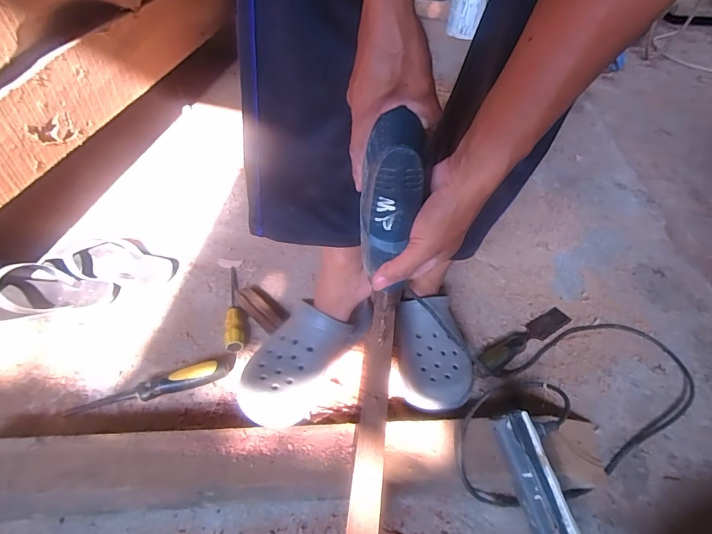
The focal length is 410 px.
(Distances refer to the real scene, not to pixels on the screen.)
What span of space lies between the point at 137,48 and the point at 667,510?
137.9 cm

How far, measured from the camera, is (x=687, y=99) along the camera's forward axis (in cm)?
167.6

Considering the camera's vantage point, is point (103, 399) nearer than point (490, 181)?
No

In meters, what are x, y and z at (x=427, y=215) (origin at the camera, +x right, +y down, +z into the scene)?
(0.063, -0.045, 0.358)

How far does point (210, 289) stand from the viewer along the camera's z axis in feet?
2.589

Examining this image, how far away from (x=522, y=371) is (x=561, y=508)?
9.48 inches

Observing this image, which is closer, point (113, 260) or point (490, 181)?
point (490, 181)

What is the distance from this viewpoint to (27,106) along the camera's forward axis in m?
0.749

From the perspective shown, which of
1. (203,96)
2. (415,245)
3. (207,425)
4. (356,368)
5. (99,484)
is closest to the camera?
(415,245)

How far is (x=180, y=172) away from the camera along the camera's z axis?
4.181 feet

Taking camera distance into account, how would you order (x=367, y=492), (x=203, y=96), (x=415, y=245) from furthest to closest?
(x=203, y=96), (x=367, y=492), (x=415, y=245)

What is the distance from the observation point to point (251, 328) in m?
0.733

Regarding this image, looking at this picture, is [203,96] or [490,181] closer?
[490,181]

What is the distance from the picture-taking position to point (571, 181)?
1.082 meters

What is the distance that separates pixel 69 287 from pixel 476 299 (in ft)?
2.537

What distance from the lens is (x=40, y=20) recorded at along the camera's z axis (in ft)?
2.508

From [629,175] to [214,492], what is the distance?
125.6cm

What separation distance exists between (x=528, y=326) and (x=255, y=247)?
566mm

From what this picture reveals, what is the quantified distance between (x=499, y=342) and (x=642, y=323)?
0.961 feet

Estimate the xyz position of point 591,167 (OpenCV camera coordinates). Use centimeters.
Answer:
(66.3, -28.0, 114.9)

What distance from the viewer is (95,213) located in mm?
971

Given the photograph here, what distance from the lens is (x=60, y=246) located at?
0.878 meters

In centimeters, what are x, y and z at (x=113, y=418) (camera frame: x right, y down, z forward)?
(-36.0, 22.5, 60.6)
